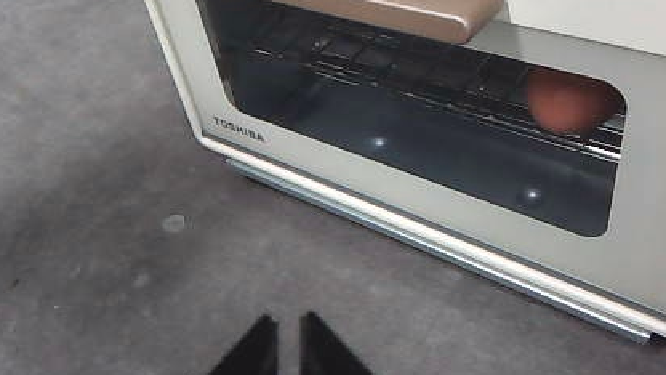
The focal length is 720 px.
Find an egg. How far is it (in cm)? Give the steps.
Location: (569, 104)
Opposite edges: (528, 96), (614, 114)
Apparent size = √((614 − 528)² + (114 − 96)²) = 88 px
Actual size ≈ 3.9 cm
Depth = focal length × actual size ÷ apparent size = 720 × 3.9 ÷ 88 = 31.9 cm
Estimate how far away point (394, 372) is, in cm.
36.8
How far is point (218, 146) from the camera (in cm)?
47.2
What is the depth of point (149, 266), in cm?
45.0
